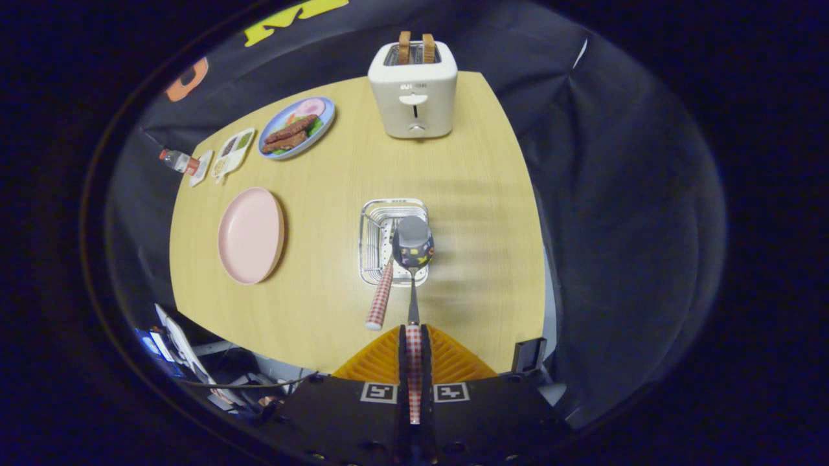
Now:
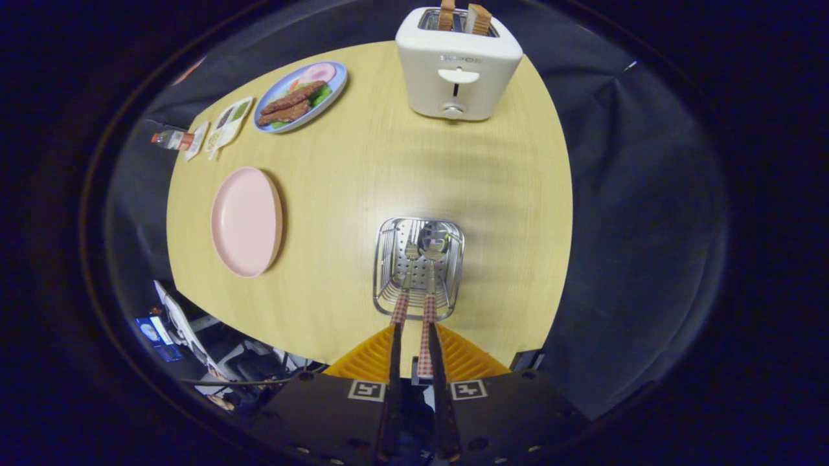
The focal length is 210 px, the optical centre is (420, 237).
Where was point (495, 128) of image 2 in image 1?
[455, 141]
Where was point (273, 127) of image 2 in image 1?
[276, 154]
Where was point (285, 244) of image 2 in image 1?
[285, 254]
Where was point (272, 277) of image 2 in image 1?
[272, 285]
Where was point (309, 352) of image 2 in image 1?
[307, 361]
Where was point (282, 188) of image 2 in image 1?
[284, 206]
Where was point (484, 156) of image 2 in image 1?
[450, 169]
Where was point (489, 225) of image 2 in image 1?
[461, 224]
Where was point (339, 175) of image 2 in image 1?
[332, 193]
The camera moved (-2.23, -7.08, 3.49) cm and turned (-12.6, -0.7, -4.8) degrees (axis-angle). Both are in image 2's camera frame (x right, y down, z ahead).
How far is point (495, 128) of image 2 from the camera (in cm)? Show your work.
Same point in image 1: (455, 141)
Lens distortion: too large to triangulate
Estimated depth ~ 26.9 cm
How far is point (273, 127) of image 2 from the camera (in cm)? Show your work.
Same point in image 1: (276, 154)
Lens distortion: too large to triangulate
Estimated depth ~ 25.3 cm
